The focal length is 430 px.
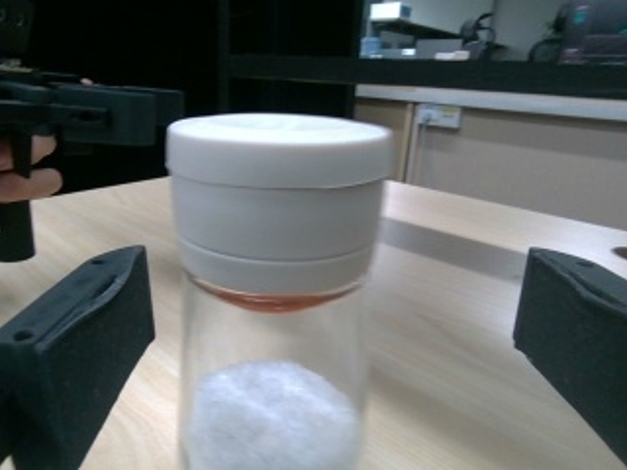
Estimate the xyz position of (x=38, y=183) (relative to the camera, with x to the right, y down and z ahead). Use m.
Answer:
(-0.179, -0.034, 0.268)

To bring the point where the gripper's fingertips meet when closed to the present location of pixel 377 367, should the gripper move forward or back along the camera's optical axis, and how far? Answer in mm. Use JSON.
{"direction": "forward", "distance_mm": 114}

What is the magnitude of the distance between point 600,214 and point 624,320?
5.514ft

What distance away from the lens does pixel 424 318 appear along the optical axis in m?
0.276

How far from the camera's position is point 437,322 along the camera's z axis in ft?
0.893

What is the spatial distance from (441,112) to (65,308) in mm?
1585

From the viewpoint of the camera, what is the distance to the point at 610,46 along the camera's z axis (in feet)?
5.543

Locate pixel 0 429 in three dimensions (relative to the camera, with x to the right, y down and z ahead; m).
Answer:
(-0.044, 0.028, 0.058)

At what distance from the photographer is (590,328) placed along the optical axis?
76 millimetres

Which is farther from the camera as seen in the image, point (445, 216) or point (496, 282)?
point (445, 216)

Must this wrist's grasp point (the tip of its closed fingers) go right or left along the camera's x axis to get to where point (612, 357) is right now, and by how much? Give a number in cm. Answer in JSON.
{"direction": "right", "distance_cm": 4.5}

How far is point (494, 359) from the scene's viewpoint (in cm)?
23.9

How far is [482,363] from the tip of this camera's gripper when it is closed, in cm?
16.3

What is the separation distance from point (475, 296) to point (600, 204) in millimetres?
1443

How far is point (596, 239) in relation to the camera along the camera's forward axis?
0.441 m

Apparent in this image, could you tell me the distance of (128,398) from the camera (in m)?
0.201

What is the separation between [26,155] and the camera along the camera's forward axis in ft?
0.746

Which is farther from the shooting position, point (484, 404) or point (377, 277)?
point (377, 277)

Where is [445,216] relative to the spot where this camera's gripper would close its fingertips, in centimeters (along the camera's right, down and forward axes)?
(14.4, -2.8, 37.4)

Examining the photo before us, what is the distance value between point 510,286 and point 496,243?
9.5 cm

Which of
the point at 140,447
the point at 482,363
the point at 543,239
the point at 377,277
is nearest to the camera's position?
the point at 140,447

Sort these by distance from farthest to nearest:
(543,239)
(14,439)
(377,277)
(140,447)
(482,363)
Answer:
(543,239), (377,277), (482,363), (140,447), (14,439)

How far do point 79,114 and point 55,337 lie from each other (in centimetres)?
20.5

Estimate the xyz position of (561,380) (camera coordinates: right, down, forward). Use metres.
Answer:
(0.048, 0.028, 0.084)

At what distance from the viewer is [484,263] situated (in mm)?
364

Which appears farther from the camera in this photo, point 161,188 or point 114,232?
point 161,188

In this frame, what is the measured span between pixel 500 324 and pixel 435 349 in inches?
2.29
